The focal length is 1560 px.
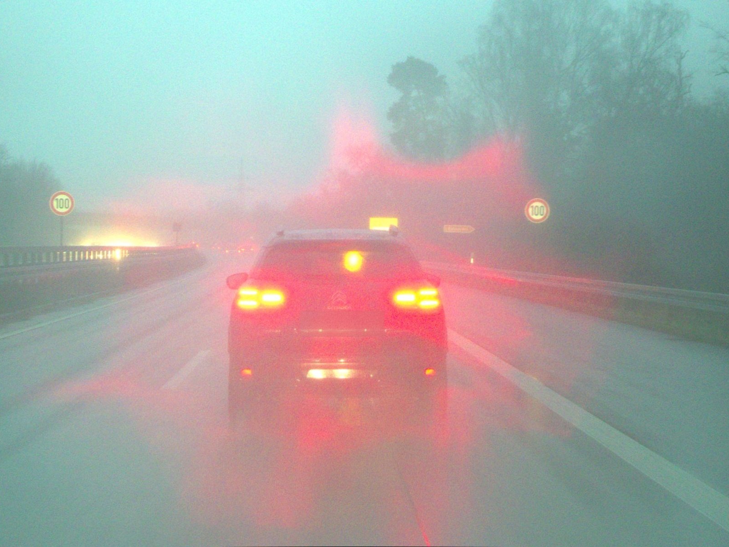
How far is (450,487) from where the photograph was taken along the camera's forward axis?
450 inches

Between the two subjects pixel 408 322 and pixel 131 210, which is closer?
pixel 408 322

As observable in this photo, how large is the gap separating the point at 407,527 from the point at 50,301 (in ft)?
122

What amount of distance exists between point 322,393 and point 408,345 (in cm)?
73

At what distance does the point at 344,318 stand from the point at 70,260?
1457 inches

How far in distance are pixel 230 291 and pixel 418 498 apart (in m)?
2.06

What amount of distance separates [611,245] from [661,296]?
2.14m

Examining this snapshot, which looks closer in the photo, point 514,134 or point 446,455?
point 446,455

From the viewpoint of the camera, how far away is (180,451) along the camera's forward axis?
37.8 feet

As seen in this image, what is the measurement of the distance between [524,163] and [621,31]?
492 cm

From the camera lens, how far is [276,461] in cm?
1136

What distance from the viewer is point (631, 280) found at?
47.7 metres

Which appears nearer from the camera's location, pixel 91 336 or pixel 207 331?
pixel 207 331

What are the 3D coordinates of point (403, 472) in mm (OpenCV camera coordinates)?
(281, 1439, 11383)

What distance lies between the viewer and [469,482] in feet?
37.7

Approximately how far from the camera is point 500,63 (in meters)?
47.8

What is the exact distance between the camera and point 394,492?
1146cm

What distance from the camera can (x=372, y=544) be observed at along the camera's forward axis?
37.6 ft

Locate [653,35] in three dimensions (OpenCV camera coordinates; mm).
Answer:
(8719, -7116, 47127)

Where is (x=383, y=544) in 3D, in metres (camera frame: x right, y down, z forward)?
(0.14, 1.97, 11.44)

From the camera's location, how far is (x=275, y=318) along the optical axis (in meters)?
11.5
